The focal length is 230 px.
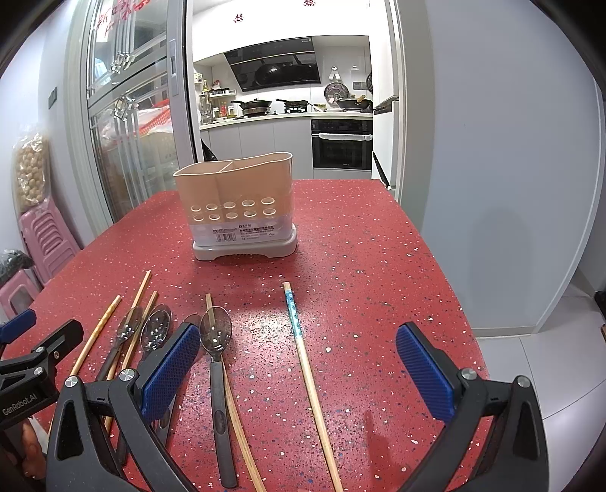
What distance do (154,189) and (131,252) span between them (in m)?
0.615

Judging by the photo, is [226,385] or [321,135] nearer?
[226,385]

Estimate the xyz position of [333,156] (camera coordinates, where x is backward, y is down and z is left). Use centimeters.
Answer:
(-185.1, -88.1, -31.0)

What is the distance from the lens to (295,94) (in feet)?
6.474

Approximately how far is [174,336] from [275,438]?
0.355ft

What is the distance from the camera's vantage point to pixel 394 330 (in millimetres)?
203

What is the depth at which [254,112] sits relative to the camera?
1909 mm

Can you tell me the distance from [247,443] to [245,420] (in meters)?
0.020

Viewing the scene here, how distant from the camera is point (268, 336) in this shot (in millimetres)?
209

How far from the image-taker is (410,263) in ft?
0.938

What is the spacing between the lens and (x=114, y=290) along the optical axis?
0.271 metres

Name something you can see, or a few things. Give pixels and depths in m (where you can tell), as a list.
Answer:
- blue-patterned chopstick [309, 373]: 0.171 m
- floor tiles [549, 363]

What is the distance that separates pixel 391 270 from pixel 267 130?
77.78 inches

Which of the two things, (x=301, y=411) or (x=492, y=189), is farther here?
(x=492, y=189)

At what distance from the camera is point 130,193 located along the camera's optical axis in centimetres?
80.0

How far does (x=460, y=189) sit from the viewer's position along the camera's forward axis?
454 millimetres

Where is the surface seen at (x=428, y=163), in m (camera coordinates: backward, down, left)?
(-0.449, -0.222, -0.305)

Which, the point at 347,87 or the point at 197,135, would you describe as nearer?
the point at 197,135
